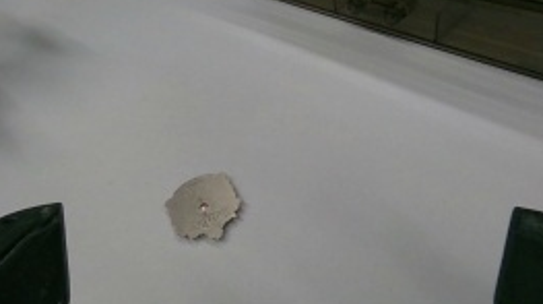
Along the viewing direction, how far away is the small metal badge at (x=203, y=205)? Answer in a sentence.
The small metal badge at (x=203, y=205) lies at roughly 22.0 centimetres from the camera.
What width must the gripper clear to close on the small metal badge at (x=203, y=205)? Answer in a sentence.
Edge to edge, the small metal badge at (x=203, y=205) spans 3.3 centimetres.
